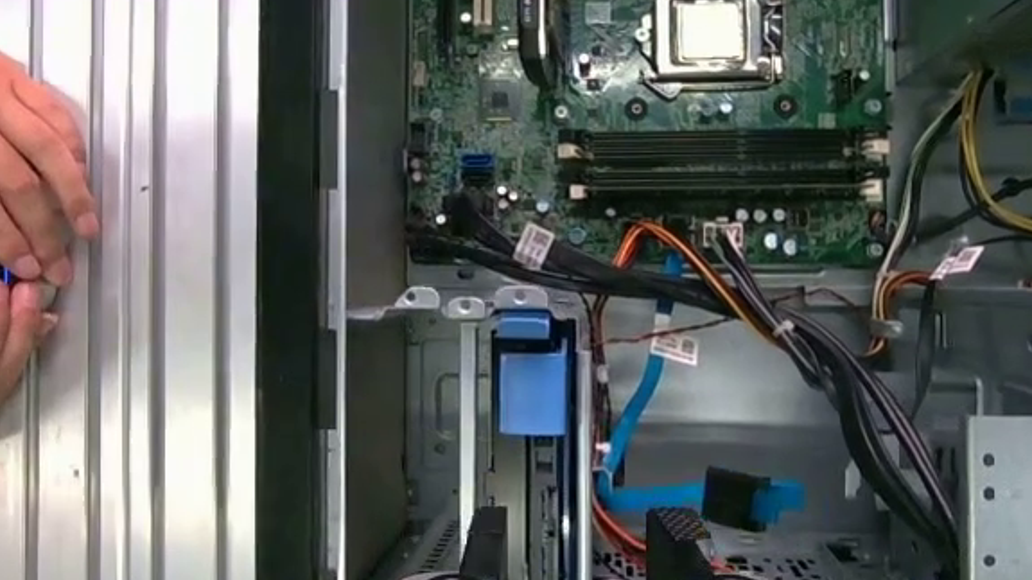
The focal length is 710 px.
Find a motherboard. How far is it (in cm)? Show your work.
Pixel: (648, 4)
Opposite edges: (410, 46), (885, 46)
Span in pixels = 885 − 410 = 475 px
Real span ≈ 24.7 cm
Distance = focal length × real span ÷ span in pixels = 710 × 24.7 ÷ 475 = 36.9 cm
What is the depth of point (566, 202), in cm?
37.2
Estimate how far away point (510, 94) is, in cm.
37.7
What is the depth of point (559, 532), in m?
0.24
